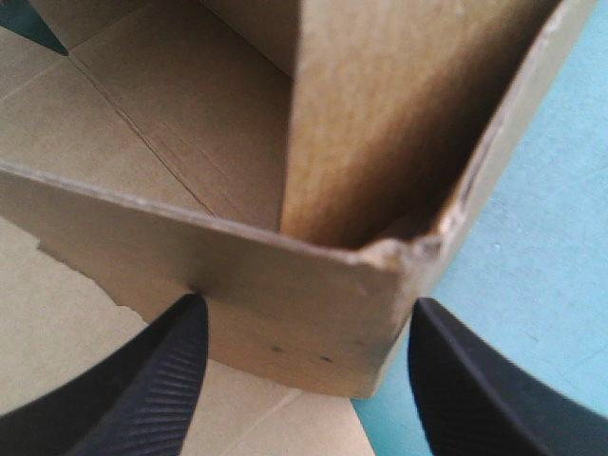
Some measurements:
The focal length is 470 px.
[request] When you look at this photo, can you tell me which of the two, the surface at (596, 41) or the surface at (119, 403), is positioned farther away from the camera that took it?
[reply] surface at (596, 41)
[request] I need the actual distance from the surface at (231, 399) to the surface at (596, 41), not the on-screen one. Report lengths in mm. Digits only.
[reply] 307
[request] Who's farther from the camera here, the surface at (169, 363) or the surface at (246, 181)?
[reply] surface at (246, 181)
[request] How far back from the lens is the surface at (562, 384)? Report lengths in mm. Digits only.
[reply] 225
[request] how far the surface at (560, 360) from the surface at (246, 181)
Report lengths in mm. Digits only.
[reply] 188
